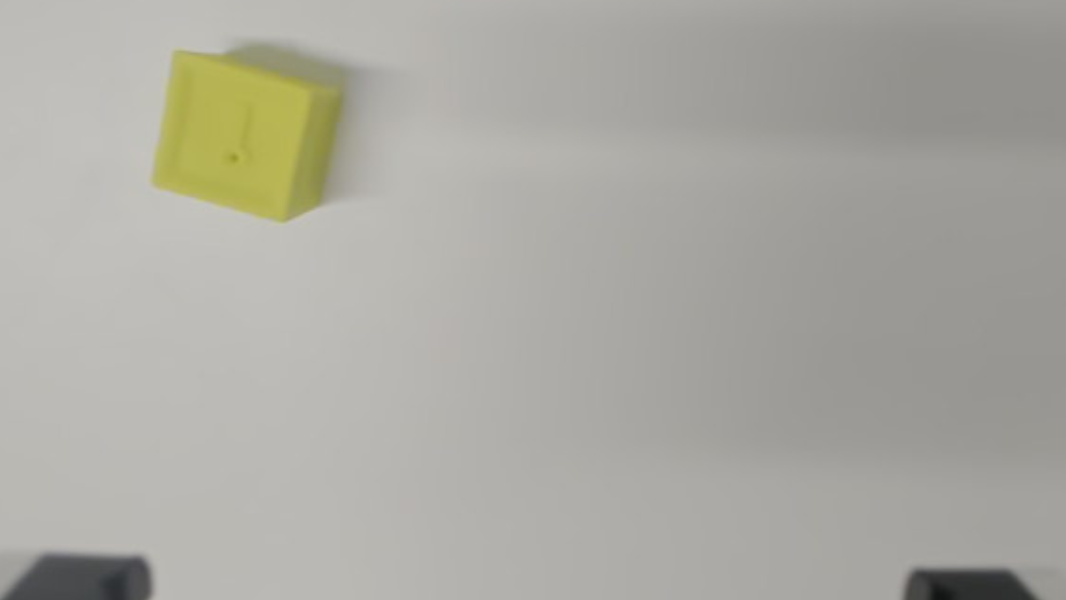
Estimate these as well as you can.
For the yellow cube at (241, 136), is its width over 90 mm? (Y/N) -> N
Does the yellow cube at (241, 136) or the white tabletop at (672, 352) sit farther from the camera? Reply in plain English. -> Between the yellow cube at (241, 136) and the white tabletop at (672, 352), the one lying at greater depth is the white tabletop.
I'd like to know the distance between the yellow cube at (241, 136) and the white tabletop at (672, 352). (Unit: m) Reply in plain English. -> The vector from the yellow cube at (241, 136) to the white tabletop at (672, 352) has a length of 0.211 m.
